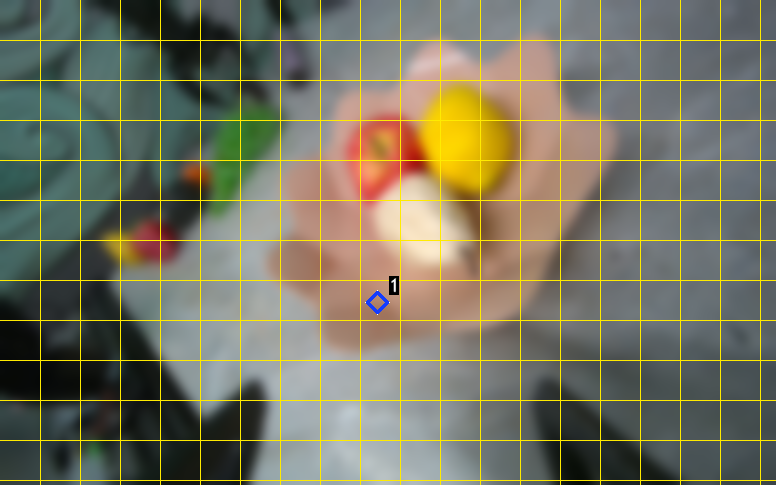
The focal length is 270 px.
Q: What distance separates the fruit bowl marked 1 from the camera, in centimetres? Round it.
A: 20 cm.
